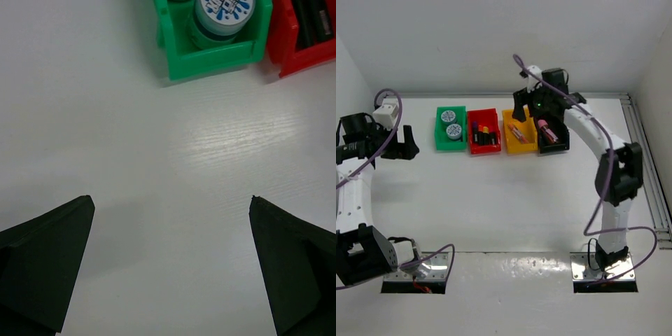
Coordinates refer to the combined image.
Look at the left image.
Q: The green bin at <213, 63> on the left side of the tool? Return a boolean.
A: False
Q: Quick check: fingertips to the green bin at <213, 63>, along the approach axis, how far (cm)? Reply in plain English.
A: Looking down the gripper's axis, the fingertips are behind the green bin at <213, 63> by 22.8 centimeters.
